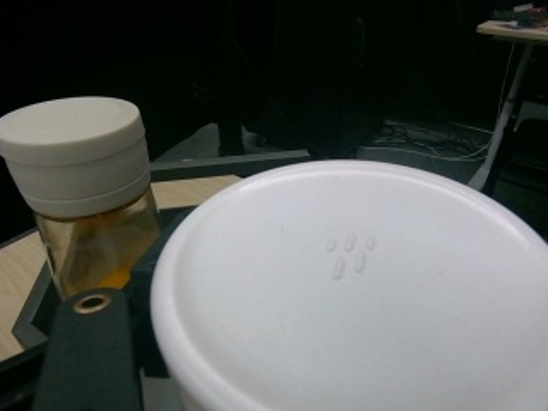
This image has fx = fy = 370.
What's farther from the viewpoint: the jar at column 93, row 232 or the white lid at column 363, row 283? the jar
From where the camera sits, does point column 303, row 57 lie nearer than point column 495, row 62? yes
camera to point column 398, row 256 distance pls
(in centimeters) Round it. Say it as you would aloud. seven centimetres
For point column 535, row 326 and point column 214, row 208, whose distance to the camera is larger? point column 214, row 208
